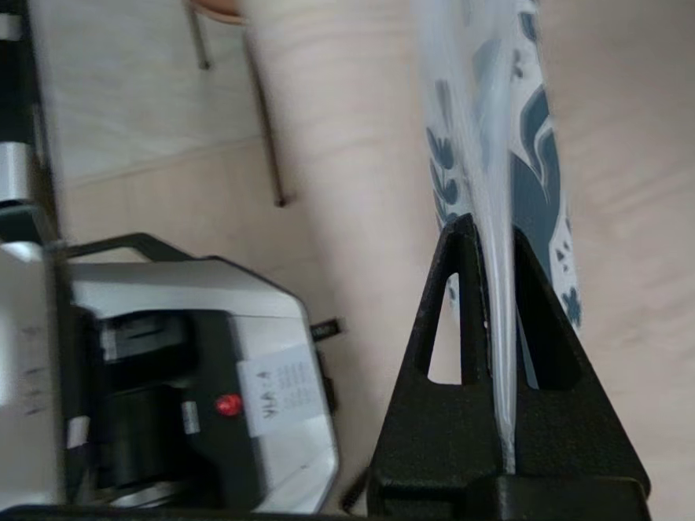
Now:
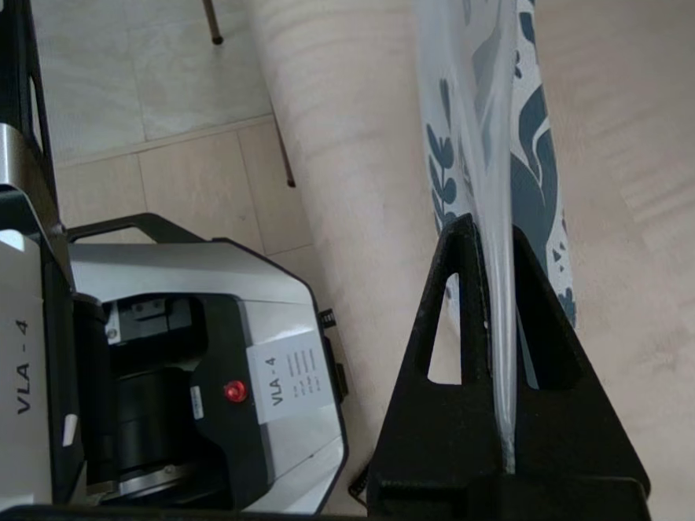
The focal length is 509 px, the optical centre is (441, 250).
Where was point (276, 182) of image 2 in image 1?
[264, 203]
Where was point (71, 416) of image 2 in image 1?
[78, 419]
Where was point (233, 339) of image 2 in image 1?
[224, 355]
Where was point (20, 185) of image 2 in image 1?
[28, 200]
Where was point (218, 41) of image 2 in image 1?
[205, 67]
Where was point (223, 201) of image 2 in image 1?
[212, 222]
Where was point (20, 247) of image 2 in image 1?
[27, 259]
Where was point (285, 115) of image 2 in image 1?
[290, 125]
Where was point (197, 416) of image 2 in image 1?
[189, 432]
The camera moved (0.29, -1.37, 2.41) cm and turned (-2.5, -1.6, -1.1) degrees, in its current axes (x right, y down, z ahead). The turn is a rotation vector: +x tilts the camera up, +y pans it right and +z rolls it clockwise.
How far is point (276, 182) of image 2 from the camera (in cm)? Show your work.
In image 1: (264, 203)
Lens distortion: small
Without the rotation = (264, 203) rotated by (2.5, 1.6, 1.1) degrees = (280, 178)
Shift in x = 280 - 276 = 4 px, too small to triangulate
Depth by eye ≈ 105.9 cm
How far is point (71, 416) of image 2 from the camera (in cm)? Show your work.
In image 1: (78, 419)
Lens distortion: too large to triangulate
Depth by eye ≈ 33.8 cm
